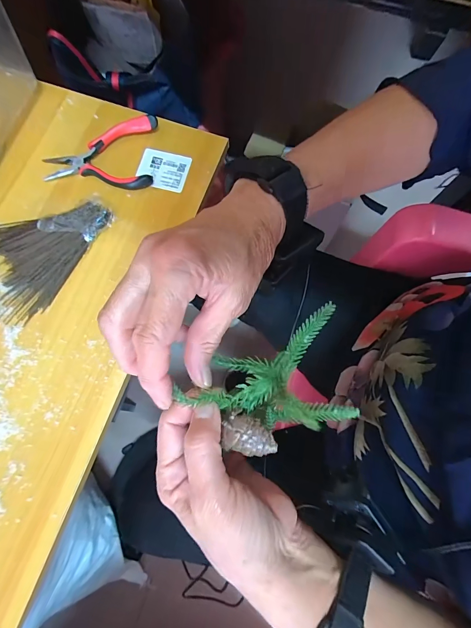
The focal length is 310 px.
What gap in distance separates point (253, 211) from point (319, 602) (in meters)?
0.231

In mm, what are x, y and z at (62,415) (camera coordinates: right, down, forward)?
(-171, 100, 308)

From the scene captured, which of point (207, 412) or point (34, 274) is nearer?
point (207, 412)

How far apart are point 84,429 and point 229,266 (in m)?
0.240

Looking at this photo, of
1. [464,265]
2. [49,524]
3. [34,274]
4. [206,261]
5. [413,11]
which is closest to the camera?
[206,261]

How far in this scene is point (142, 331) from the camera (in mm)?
156

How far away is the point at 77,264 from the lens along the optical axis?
34.3cm

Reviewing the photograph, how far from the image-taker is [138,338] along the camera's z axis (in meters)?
0.156

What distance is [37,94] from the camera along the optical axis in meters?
0.383

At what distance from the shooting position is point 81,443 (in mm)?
303

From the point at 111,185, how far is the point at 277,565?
0.385 m

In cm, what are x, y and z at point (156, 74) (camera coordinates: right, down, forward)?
(-12.8, -38.5, 50.1)

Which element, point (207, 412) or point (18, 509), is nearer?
point (207, 412)

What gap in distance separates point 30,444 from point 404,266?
1.532 feet

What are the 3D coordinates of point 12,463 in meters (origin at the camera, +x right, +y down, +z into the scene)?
(-0.213, 0.143, 0.297)

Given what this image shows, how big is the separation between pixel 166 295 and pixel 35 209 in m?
0.298

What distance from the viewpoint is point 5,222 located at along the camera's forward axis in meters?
0.350

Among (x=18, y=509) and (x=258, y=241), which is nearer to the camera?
(x=258, y=241)

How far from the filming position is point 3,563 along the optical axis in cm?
27.9

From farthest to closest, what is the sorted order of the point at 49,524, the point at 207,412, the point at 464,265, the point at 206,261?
the point at 464,265 → the point at 49,524 → the point at 207,412 → the point at 206,261

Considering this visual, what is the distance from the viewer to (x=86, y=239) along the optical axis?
1.126 feet

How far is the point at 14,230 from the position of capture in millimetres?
346

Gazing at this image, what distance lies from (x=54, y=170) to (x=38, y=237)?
0.287ft
